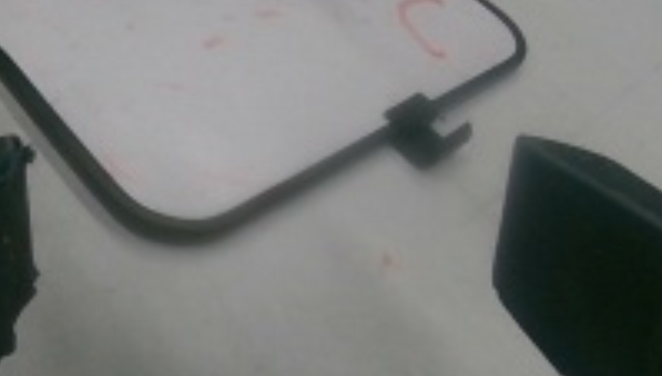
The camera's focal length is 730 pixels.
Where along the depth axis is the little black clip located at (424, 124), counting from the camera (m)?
Roughly 0.198 m.

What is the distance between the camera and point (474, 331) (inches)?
Approximately 6.6 in.

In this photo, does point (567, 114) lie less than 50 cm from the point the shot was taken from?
yes

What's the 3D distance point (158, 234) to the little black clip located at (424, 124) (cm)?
Estimated: 8.2 cm.

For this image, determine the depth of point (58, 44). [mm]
About 168 mm from the camera.

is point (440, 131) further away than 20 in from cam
no

